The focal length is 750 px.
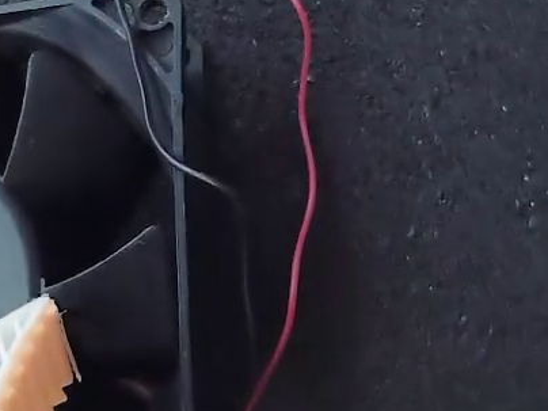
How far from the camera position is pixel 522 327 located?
0.14 m

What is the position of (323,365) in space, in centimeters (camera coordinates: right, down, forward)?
(0.9, 3.1, 14.2)

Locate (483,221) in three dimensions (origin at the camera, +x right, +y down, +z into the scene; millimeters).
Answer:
(41, 3, 143)

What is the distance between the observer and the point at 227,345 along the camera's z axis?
14.3 centimetres

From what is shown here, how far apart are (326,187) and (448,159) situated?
2.5 cm

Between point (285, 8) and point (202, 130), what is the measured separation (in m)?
0.03

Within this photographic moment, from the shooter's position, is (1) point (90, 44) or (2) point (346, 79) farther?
(2) point (346, 79)

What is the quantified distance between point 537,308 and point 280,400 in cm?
5.4

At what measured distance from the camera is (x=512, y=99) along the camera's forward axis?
146 mm

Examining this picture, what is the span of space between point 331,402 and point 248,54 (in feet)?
0.23

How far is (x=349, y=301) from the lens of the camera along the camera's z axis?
14.3 cm

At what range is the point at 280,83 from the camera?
14.8 cm

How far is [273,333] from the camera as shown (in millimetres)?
143

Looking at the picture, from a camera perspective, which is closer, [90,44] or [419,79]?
[90,44]

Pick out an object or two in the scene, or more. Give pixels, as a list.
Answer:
- fan [8, 204]

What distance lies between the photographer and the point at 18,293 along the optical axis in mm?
115

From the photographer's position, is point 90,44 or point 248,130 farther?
point 248,130

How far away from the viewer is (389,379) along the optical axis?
0.14 meters
